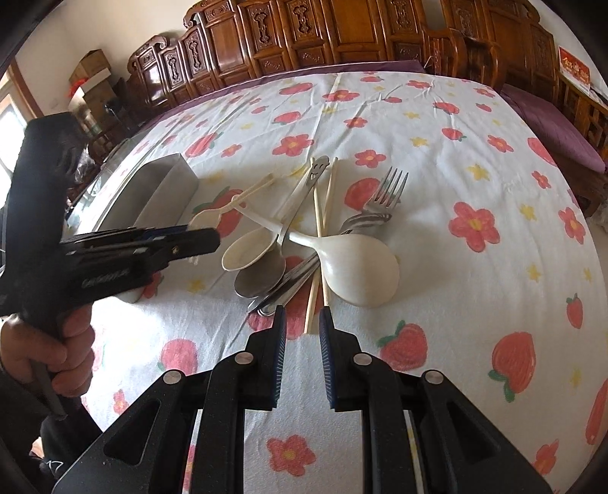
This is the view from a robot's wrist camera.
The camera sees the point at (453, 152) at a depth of 224 millimetres.
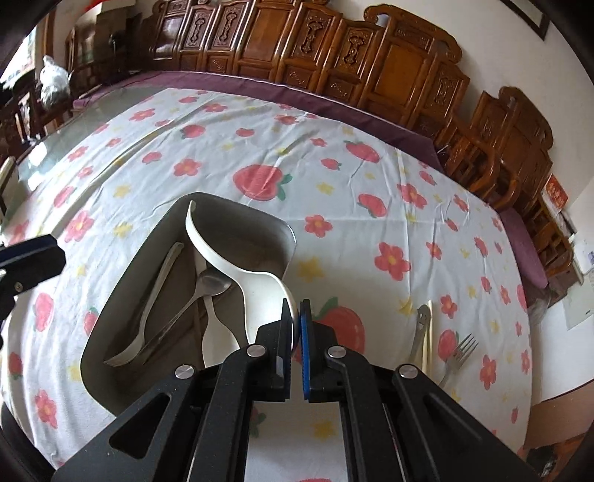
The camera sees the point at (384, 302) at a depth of 247 millimetres.
